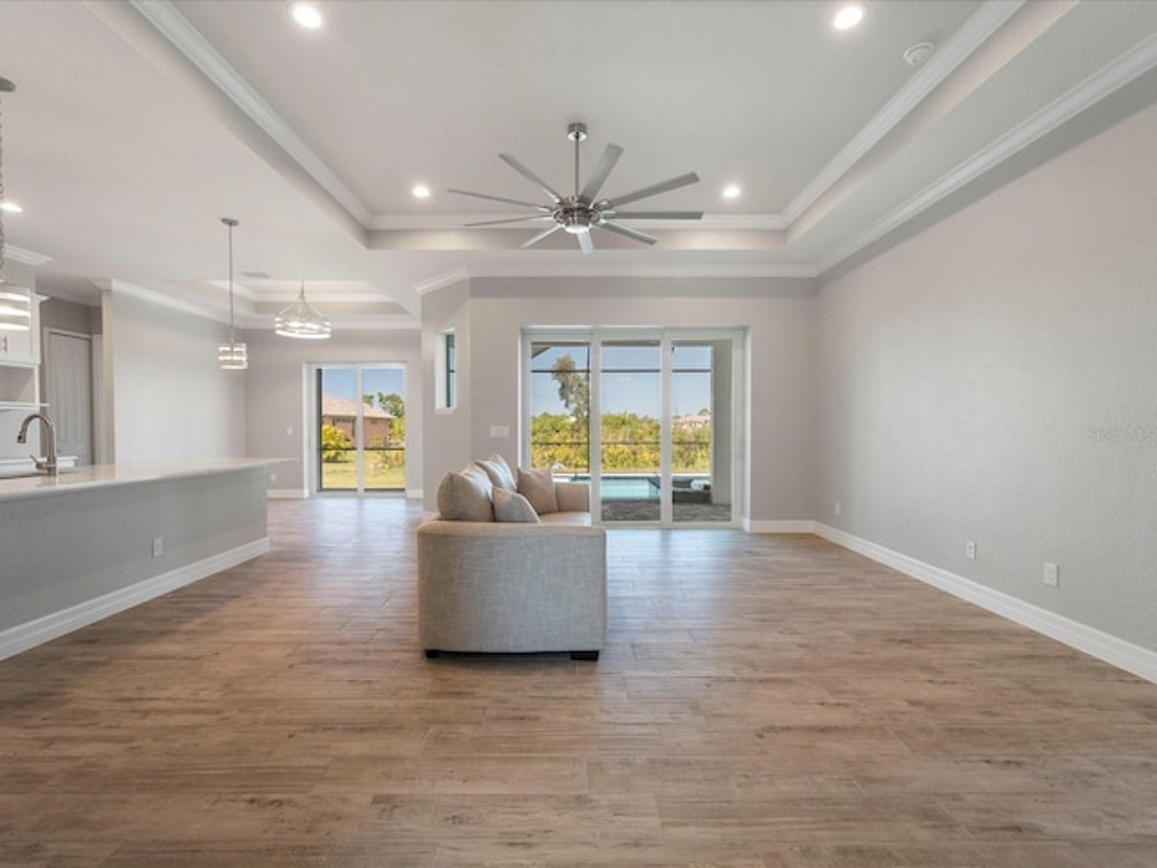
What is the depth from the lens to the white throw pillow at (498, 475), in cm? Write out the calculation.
Edge pixels: (487, 458), (515, 492)
Physical span across the line of sight ≈ 34.1 cm
Span in pixels = √((515 − 487)² + (492 − 458)²) = 44 px
Focal length ≈ 510 px
Depth = focal length × physical span ÷ span in pixels = 510 × 34.1 ÷ 44 = 395.2 cm
